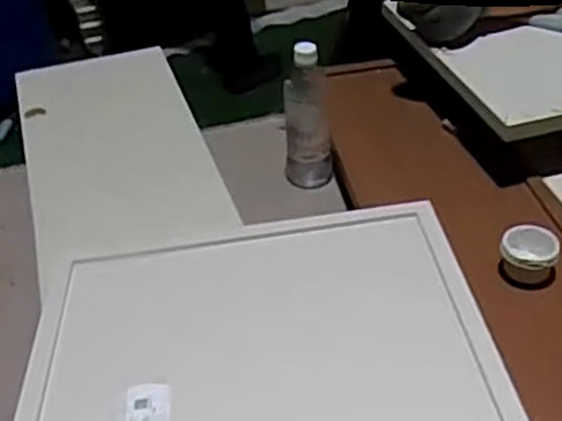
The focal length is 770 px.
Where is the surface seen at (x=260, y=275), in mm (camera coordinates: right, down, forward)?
(-23, 71, 836)

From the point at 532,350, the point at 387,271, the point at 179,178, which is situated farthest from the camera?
the point at 179,178

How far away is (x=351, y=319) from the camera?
2.694 feet

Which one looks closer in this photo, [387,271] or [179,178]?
[387,271]

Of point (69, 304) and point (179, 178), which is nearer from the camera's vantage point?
point (69, 304)

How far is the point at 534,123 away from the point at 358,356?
331mm

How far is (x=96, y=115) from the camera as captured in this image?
1112 mm

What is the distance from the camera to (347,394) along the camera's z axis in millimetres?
778

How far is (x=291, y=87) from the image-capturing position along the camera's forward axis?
0.971 metres

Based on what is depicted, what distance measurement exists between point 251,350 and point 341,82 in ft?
1.525

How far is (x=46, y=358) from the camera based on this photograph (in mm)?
731

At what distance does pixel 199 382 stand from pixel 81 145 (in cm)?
44.1

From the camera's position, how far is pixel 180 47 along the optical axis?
8.245ft

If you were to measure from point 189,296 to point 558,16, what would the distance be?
63.0cm

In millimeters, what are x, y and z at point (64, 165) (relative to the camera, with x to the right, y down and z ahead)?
(-286, -60, 1024)

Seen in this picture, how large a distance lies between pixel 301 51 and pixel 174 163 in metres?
0.224

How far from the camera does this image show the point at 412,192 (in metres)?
0.912

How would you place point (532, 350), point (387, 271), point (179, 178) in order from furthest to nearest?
1. point (179, 178)
2. point (387, 271)
3. point (532, 350)

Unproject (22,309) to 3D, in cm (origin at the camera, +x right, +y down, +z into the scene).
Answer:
(-29.5, 11.3, 88.8)

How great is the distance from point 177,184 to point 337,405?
0.358m

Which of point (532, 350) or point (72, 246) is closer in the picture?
point (532, 350)

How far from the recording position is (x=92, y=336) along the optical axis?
755 millimetres

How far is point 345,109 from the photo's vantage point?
104.6cm
